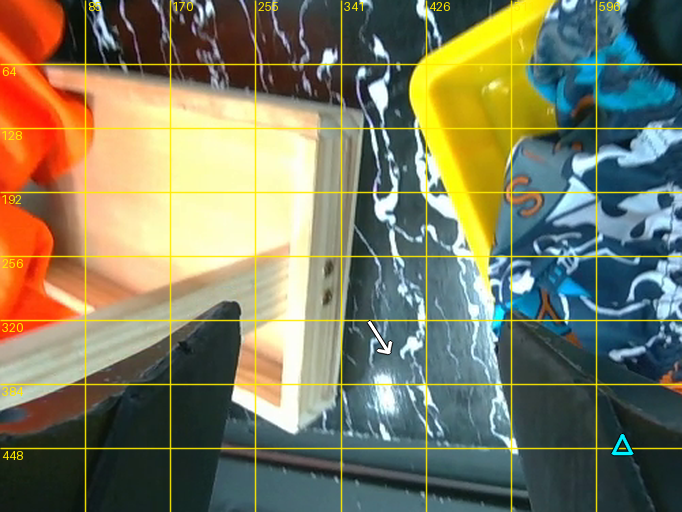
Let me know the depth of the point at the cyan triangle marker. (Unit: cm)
7.2
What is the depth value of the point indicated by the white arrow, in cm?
39.8
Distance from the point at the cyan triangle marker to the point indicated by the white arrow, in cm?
32.9
